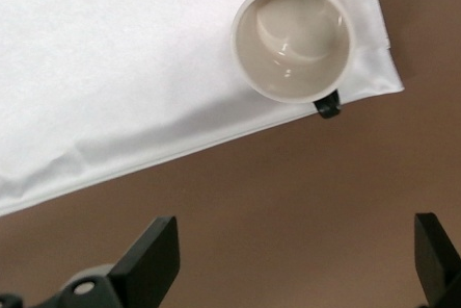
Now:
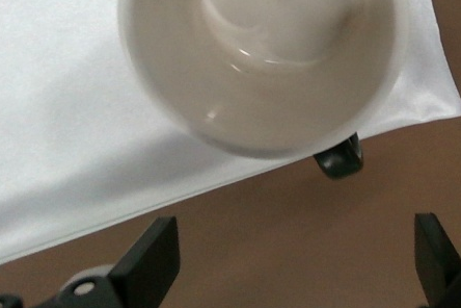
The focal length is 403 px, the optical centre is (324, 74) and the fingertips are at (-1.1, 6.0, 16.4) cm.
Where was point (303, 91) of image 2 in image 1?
[311, 74]
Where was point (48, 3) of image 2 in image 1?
[173, 23]
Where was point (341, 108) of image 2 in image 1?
[328, 80]
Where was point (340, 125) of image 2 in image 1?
[327, 87]
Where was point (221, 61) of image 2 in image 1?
[268, 57]
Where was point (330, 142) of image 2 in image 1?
[322, 95]
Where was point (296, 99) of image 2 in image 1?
[307, 77]
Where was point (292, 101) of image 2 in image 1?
[305, 78]
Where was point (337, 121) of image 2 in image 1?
[326, 85]
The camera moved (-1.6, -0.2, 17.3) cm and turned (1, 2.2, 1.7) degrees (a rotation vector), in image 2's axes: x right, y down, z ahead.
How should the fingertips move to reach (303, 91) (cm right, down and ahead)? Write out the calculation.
In image 1: (311, 74)
Lens distortion: small
Corrected for the turn = (311, 74) rotated by (-1, -2.2, -1.7) degrees = (296, 82)
Shift in y = 82 - 91 = -9 px, too small to triangulate
Estimated depth ≈ 19.8 cm
Right of the camera = (x - centre x) * depth / focal length = (303 - 324) * 19.8 / 403 = -1.0 cm
Down from the camera = (y - centre y) * depth / focal length = (91 - 74) * 19.8 / 403 = 0.8 cm
From the fingertips = (right, down, depth) - fingertips = (-1.0, 0.8, 19.8) - (-1.1, 6.0, 16.4) = (0.1, -5.2, 3.4) cm
Between the fingers? no
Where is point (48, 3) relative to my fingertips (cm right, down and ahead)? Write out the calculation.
In image 1: (173, 23)
Lens distortion: small
Corrected for the turn = (173, 23) rotated by (-1, -2.2, -1.7) degrees = (154, 34)
Shift in x = 154 - 48 = 106 px
Pixels from centre = 154 - 324 = -170 px
Depth = (focal length * move right - pixels from centre * move ahead) / shift = (403 * (-1.6) - (-170) * 17.3) / 106 = (-644.8 - (-2941)) / 106 = 2296.2 / 106 = 21.7 cm
Right of the camera ≈ -15.0 cm
Down from the camera ≈ -3.9 cm
From the fingertips = (right, down, depth) - fingertips = (-15.0, -3.9, 21.7) - (-1.1, 6.0, 16.4) = (-13.9, -9.9, 5.3) cm
Between the fingers? no
